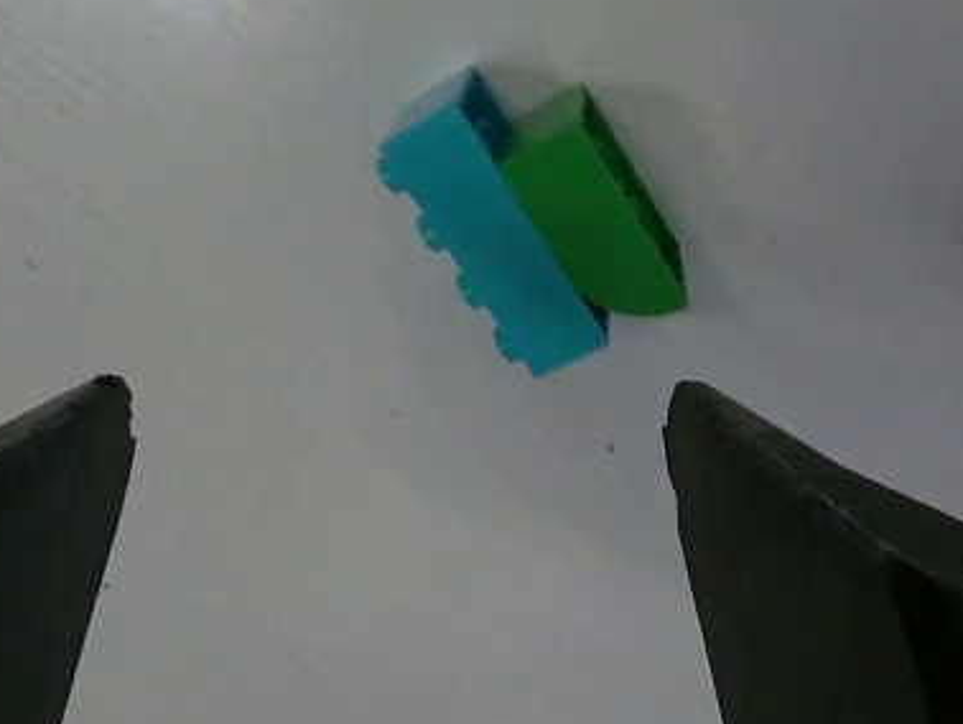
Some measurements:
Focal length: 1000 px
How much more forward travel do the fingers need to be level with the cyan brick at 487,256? 0.060m
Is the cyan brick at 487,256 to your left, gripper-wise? no
